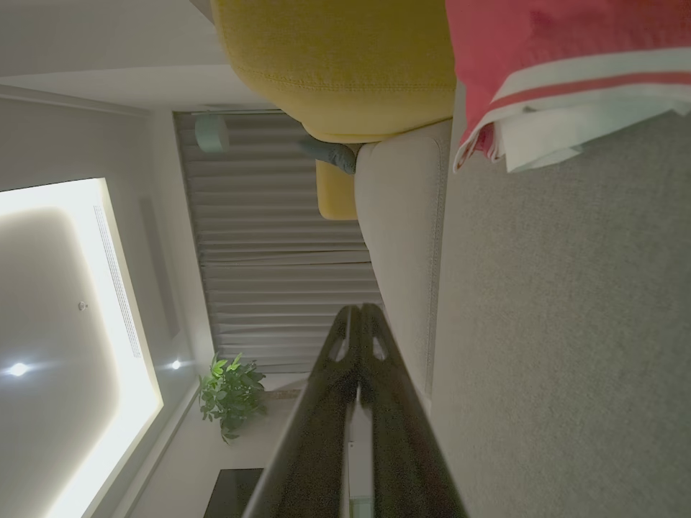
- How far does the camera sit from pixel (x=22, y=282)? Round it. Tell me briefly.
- 2.1 m from the camera.
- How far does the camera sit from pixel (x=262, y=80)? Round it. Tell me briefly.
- 0.5 m from the camera.
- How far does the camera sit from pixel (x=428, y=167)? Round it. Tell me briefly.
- 0.6 m from the camera.
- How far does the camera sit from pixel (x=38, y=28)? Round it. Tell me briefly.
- 1.7 m from the camera.
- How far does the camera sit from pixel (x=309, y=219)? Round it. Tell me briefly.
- 3.9 m from the camera.
